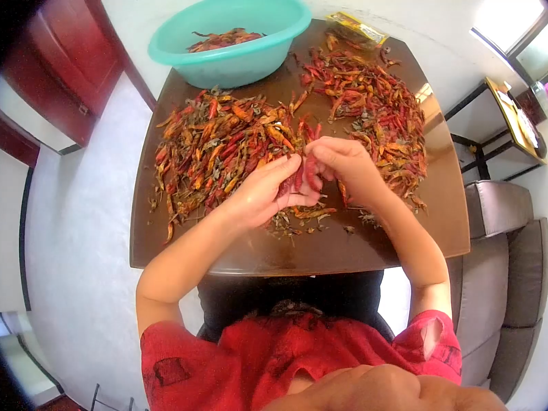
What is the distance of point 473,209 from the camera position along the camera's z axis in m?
0.597

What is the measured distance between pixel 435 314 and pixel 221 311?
476 millimetres

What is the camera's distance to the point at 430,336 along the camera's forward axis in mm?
191

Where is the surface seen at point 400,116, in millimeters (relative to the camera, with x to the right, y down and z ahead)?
(289, -211, 391)

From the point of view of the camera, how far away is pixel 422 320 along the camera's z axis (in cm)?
22.5

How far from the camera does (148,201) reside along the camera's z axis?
0.356 metres

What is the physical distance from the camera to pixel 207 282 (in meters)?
0.483

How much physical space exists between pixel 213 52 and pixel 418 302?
1.905 feet

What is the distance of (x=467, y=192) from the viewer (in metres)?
0.626

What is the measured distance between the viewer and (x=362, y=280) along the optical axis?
1.537 feet

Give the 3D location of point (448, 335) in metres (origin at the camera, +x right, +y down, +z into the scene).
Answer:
(0.245, 0.189, 0.178)

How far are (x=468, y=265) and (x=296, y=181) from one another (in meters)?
0.943

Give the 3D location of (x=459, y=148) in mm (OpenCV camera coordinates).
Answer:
(1564, -507, 1224)

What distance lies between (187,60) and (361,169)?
0.359 m

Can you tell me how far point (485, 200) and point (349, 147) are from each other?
824 mm

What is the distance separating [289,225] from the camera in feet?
1.149

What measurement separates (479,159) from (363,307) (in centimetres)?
178.3

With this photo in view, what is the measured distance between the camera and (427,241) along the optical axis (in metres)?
0.264
